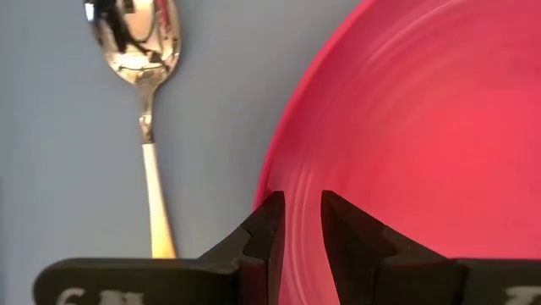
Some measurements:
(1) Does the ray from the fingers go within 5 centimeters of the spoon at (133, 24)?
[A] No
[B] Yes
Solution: [A] No
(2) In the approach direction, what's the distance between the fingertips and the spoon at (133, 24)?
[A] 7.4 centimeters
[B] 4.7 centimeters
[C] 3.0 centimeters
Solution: [C] 3.0 centimeters
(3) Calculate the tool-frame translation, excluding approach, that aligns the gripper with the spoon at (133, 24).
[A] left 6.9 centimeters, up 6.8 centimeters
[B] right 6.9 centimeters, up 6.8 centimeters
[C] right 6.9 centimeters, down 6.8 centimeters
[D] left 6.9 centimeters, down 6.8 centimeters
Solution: [A] left 6.9 centimeters, up 6.8 centimeters
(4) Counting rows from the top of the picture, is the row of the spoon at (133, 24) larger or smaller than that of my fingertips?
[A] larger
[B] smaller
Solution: [B] smaller
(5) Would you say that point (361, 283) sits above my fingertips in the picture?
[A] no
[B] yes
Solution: [A] no
